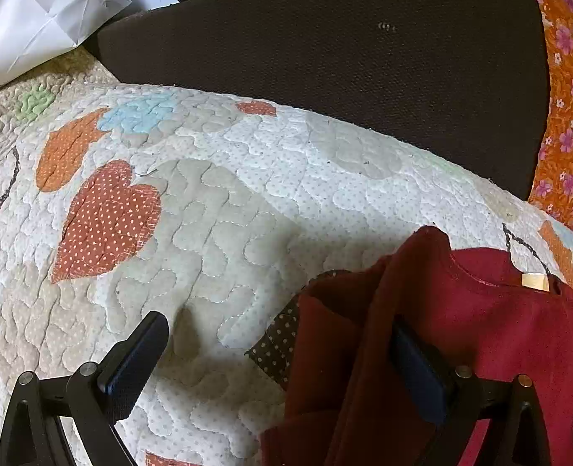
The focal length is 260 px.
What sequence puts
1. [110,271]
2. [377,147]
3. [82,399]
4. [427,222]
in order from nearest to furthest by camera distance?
1. [82,399]
2. [110,271]
3. [427,222]
4. [377,147]

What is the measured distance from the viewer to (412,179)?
0.612ft

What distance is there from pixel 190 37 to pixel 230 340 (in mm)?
309

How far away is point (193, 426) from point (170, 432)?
1.4 cm

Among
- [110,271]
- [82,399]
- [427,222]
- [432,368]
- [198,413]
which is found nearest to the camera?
[82,399]

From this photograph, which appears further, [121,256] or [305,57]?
[305,57]

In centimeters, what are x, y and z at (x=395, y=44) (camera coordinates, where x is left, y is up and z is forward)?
(-10.4, 17.7, 17.8)

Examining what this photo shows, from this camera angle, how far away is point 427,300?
0.391 ft

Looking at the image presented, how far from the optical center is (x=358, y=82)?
0.220 m

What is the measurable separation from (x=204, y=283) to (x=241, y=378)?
54 millimetres

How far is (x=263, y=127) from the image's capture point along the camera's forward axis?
0.203m

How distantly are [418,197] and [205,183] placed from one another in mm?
153

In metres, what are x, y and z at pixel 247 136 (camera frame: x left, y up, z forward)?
(0.030, 0.077, 0.193)

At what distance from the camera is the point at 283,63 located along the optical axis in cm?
22.6

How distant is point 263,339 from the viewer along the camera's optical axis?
0.400 feet

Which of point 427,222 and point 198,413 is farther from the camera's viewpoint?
point 427,222

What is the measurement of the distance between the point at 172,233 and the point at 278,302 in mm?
75

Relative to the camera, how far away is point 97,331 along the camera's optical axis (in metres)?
0.109

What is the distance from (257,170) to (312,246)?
0.219ft

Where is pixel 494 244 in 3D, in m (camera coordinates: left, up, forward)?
(-0.172, -0.006, 0.162)

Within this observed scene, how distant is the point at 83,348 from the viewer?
10.2 centimetres

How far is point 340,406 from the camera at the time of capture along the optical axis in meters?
0.090

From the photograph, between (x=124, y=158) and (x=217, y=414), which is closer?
(x=217, y=414)
